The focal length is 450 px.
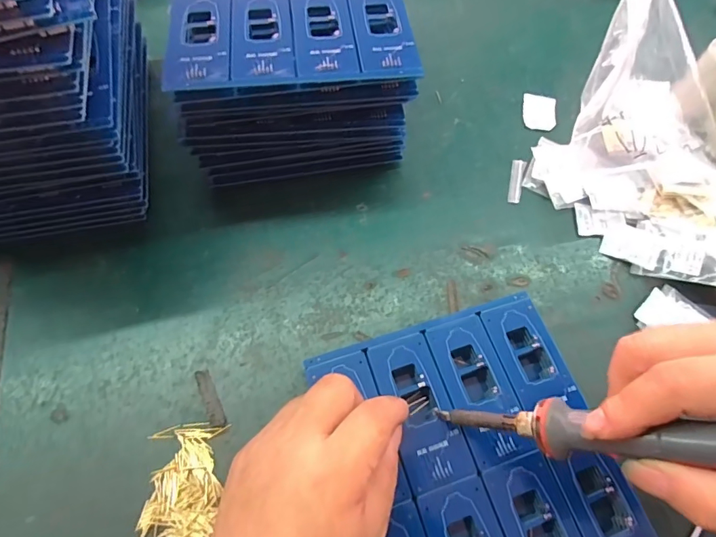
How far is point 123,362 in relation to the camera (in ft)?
1.017

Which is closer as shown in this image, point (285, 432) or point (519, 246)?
point (285, 432)

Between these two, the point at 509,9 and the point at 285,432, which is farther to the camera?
the point at 509,9

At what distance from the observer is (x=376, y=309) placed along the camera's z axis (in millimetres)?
329

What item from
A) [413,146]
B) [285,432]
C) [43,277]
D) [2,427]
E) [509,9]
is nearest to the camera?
[285,432]

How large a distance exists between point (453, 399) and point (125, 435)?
208 millimetres

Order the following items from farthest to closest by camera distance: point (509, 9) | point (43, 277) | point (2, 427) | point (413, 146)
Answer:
point (509, 9) > point (413, 146) > point (43, 277) > point (2, 427)

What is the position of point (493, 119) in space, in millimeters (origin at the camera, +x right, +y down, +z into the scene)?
(127, -139, 411)

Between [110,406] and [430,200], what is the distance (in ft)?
0.892

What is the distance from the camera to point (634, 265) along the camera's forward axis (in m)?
0.343

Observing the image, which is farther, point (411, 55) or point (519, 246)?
point (519, 246)

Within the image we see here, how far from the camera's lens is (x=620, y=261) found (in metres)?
0.347

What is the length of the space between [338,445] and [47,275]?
266 millimetres

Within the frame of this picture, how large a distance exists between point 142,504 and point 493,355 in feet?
0.764

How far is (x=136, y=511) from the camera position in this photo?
0.895ft

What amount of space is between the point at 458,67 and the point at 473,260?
0.706ft

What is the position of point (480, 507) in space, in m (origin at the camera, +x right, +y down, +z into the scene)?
(0.070, 0.136, 0.259)

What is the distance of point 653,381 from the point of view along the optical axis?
0.605ft

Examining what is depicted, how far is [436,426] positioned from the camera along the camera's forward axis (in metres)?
0.277

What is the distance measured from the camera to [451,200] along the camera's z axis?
36.7cm

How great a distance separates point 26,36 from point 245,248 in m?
0.179

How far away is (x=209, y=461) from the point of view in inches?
11.16

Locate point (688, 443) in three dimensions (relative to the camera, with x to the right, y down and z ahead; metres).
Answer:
(0.136, 0.072, 0.183)
